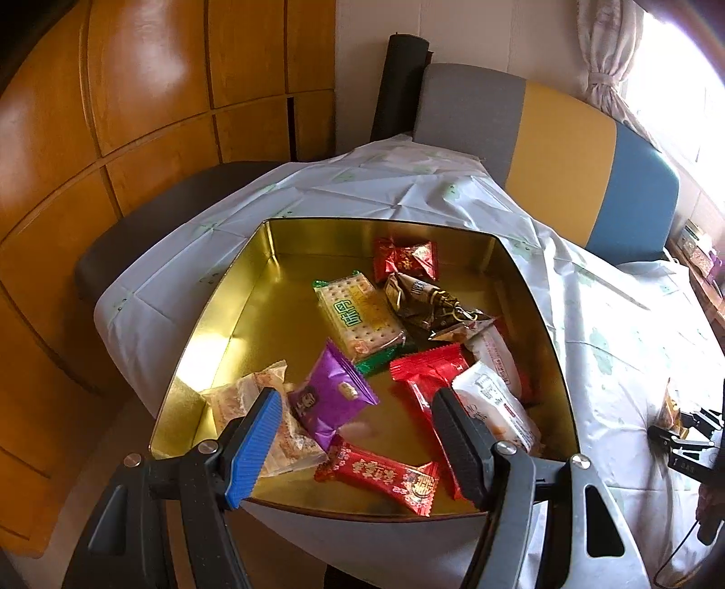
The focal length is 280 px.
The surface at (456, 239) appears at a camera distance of 29 cm.
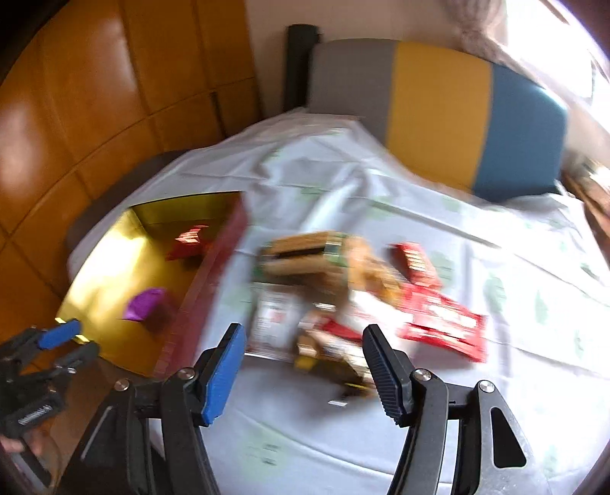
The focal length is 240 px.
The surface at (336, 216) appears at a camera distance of 34 cm.
